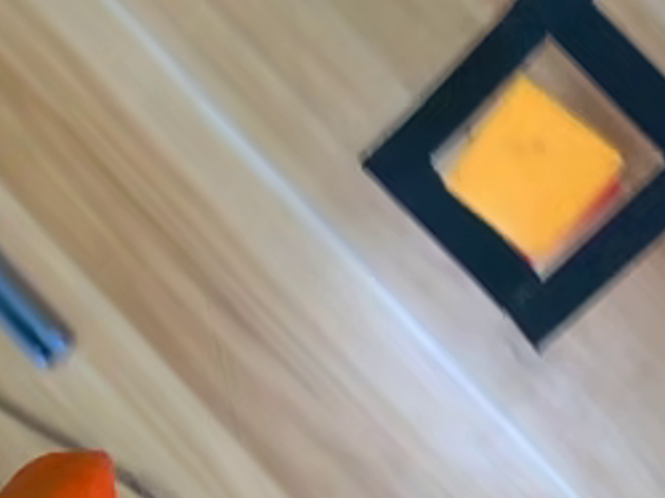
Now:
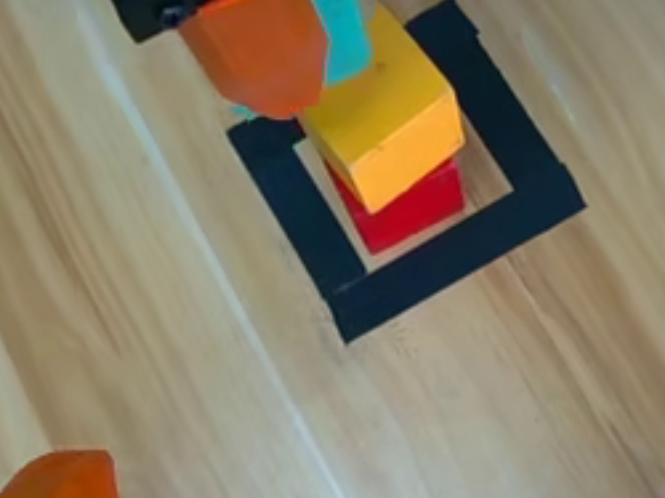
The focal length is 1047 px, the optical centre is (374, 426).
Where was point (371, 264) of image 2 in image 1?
[543, 272]
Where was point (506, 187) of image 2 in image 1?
[660, 162]
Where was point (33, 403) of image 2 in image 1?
[258, 461]
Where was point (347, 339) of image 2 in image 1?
[537, 346]
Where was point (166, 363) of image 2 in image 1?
[371, 403]
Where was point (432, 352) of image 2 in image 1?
[622, 341]
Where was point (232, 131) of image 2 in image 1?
[367, 161]
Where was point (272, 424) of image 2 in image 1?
[487, 439]
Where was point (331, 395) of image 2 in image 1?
[535, 402]
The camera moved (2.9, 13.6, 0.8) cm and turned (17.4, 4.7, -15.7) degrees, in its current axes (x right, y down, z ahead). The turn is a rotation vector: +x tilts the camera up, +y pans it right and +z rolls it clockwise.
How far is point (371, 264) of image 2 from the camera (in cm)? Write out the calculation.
Match in image 1: (543, 272)
Lens distortion: small
Without the rotation = (543, 272) rotated by (-17.4, -4.7, 15.7) degrees = (449, 628)
Shift in y = 628 − 264 = 364 px
Pixels from centre = 628 − 426 = 202 px
Depth = (focal length × move down − pixels from centre × move ahead) ÷ shift = (1047 × 13.6 − 202 × 0.8) ÷ 364 = (14239.2 − 161.6) ÷ 364 = 14077.6 ÷ 364 = 38.7 cm
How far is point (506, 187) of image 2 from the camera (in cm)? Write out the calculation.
Match in image 1: (660, 162)
Lens distortion: small
Without the rotation = (660, 162) rotated by (-17.4, -4.7, 15.7) degrees = (581, 556)
Shift in y = 556 − 187 = 369 px
Pixels from centre = 556 − 426 = 130 px
Depth = (focal length × move down − pixels from centre × move ahead) ÷ shift = (1047 × 13.6 − 130 × 0.8) ÷ 369 = (14239.2 − 104) ÷ 369 = 14135.2 ÷ 369 = 38.3 cm
